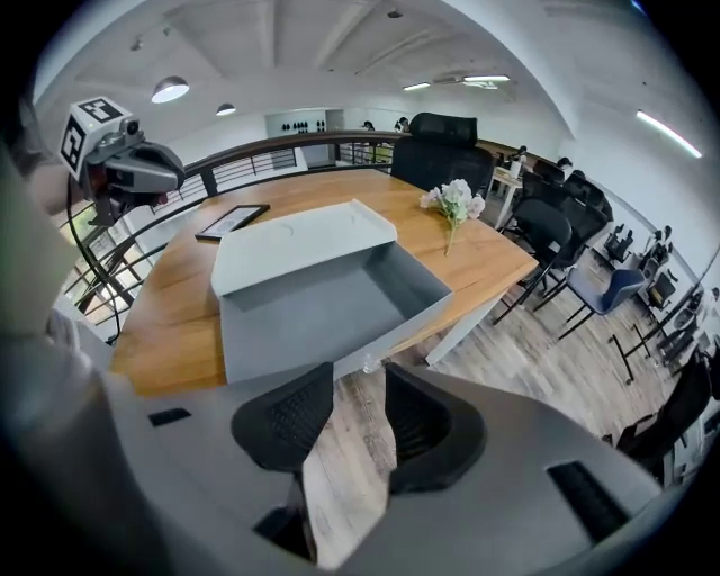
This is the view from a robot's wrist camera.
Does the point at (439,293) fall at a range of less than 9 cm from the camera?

no

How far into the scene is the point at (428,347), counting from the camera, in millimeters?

Somewhere near 997 mm.

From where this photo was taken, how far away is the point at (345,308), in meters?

The depth is 0.225 m.

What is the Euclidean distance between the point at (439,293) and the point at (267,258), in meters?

Around 0.217 m, point to point.

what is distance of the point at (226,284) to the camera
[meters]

The depth is 0.164 m.

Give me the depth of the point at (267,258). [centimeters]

Close to 19.5 cm.

